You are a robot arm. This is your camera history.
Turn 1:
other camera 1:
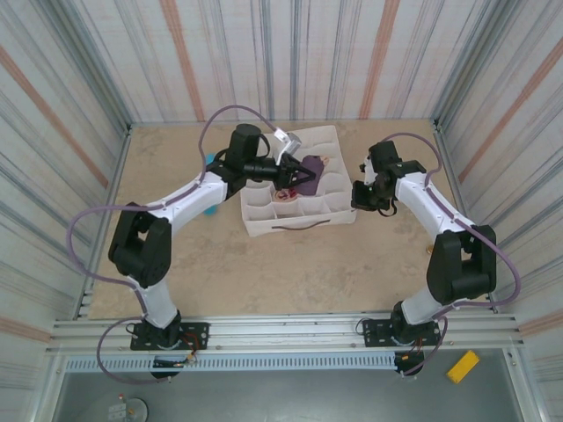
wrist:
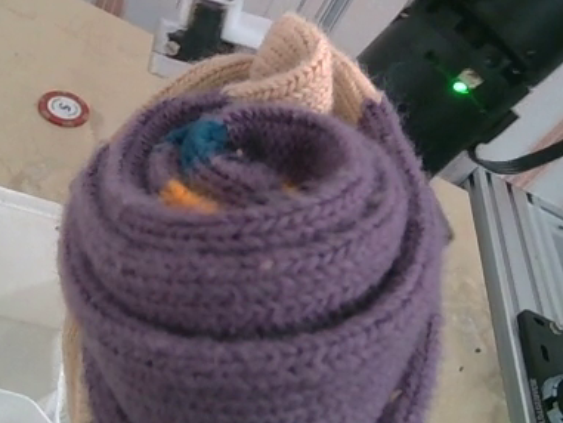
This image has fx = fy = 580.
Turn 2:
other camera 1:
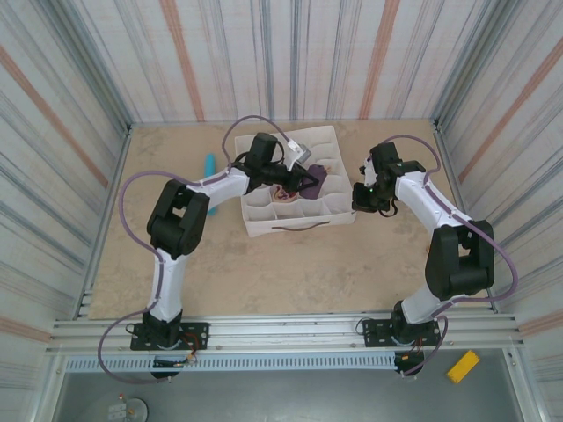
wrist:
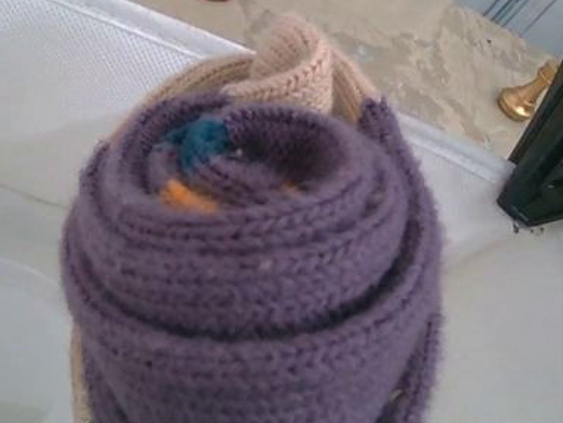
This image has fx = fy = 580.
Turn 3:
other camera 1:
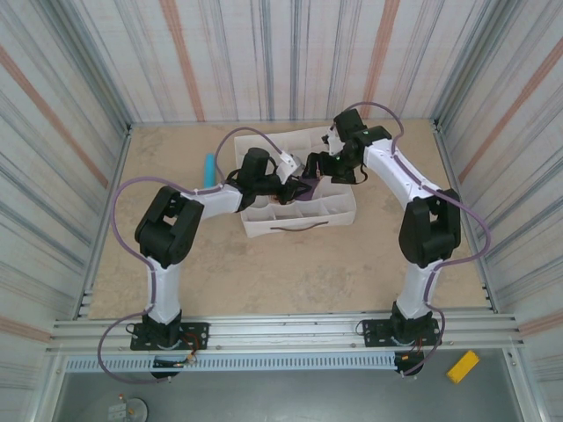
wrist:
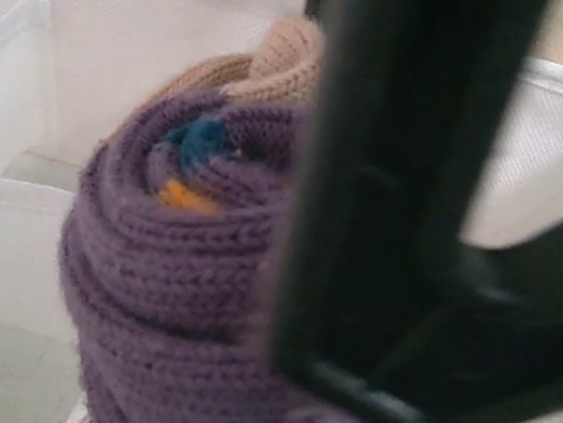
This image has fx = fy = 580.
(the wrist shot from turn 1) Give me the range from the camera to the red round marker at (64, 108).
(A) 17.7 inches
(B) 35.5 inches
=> (A) 17.7 inches
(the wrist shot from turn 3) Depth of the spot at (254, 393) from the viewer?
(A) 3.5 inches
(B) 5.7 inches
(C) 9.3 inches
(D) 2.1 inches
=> (D) 2.1 inches
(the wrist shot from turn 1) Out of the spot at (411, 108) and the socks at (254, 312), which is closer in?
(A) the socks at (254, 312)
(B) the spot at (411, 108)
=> (A) the socks at (254, 312)
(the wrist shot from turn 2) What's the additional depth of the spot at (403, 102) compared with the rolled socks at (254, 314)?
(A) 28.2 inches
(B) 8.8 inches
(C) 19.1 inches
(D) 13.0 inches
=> (D) 13.0 inches
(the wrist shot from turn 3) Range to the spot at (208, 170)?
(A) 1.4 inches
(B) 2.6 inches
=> (B) 2.6 inches
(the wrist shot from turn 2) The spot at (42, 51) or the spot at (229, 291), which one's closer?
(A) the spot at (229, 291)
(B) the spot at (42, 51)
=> (A) the spot at (229, 291)
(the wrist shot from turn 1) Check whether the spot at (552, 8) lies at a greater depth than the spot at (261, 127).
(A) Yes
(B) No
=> (A) Yes
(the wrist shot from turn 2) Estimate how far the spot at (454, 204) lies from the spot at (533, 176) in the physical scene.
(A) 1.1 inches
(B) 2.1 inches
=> (A) 1.1 inches
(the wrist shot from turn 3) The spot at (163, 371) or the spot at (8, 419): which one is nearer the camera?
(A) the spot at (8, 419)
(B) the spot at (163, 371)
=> (B) the spot at (163, 371)
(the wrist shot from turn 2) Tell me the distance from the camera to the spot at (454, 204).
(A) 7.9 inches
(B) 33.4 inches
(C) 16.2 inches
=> (A) 7.9 inches
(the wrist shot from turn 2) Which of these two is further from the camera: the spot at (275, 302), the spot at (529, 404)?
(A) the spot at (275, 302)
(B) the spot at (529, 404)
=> (B) the spot at (529, 404)
